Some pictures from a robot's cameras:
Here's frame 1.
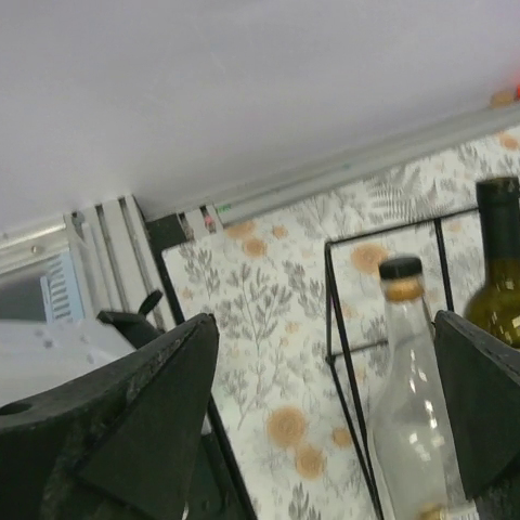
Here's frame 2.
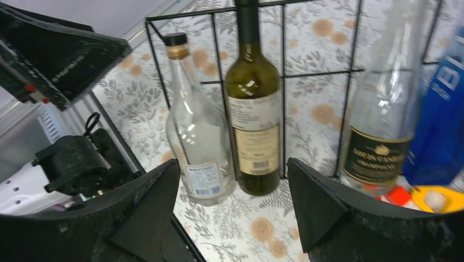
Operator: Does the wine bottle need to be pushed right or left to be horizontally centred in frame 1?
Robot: left
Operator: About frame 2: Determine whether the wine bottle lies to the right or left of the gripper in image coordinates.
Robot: right
